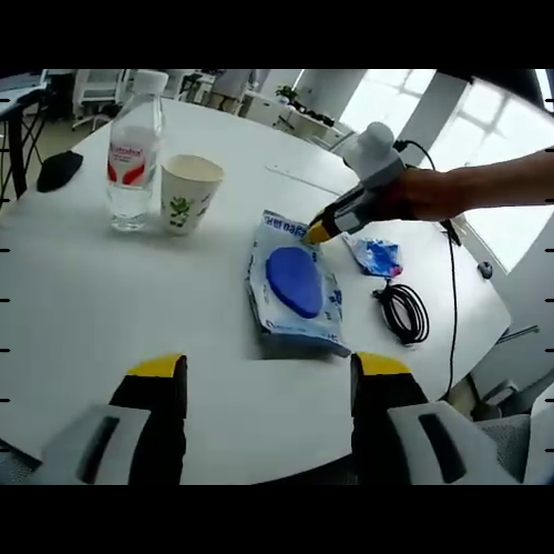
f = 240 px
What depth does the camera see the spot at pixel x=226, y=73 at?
72.0 inches.
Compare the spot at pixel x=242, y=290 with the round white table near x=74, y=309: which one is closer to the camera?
The round white table near x=74, y=309.
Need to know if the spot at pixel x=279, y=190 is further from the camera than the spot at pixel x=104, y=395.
Yes.
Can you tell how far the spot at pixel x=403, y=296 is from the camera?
14.8 inches.
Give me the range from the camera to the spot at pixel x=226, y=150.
20.1 inches.
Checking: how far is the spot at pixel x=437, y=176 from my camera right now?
8.7 inches.
